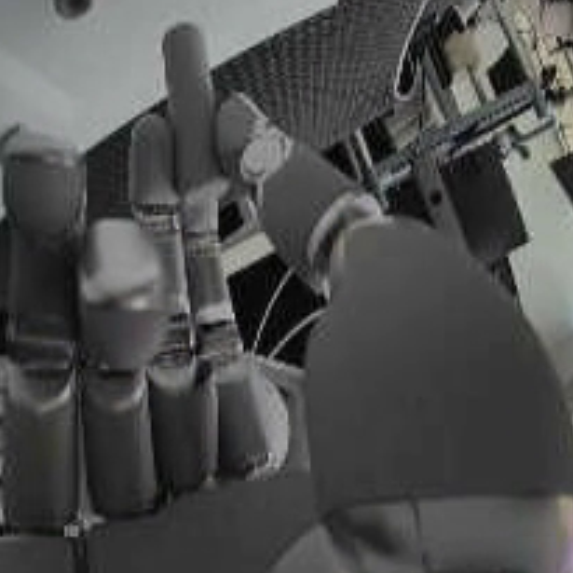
i need the depth for point (549,247)
Measure in inches. Answer: 117.6
Given point (37,65) and point (538,292), return the one closer to the camera. Answer: point (37,65)
I want the depth gap: how far behind point (152,15) is point (490,247)? Measure in inches. Answer: 36.6
How far away does point (395,18) sit from the point where this was shot? Measure in inches. Answer: 11.4
What is the distance between the camera and point (353,32)? Measure in inches. Answer: 11.1
What is the distance between point (490,247) and point (353,32), measured point to point? Measure in inches. Answer: 39.2
